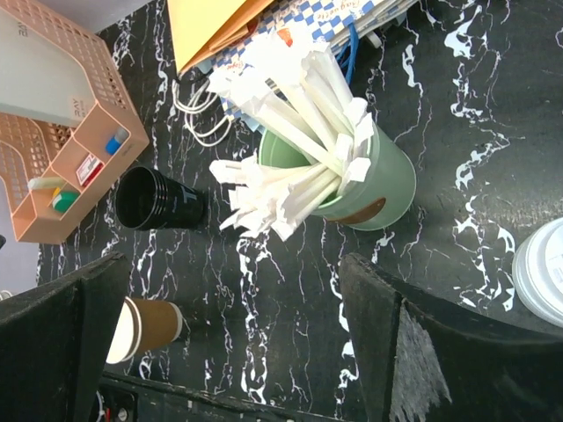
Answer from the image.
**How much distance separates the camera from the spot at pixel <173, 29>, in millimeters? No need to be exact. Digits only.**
536

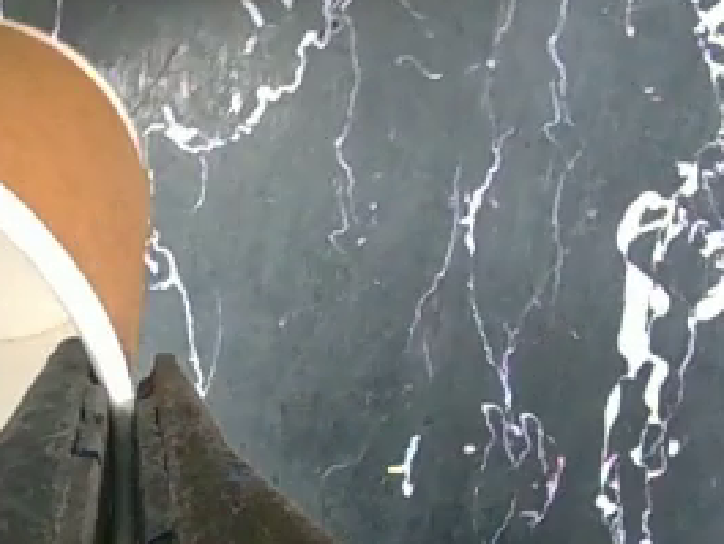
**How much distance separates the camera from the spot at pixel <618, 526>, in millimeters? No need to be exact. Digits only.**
357

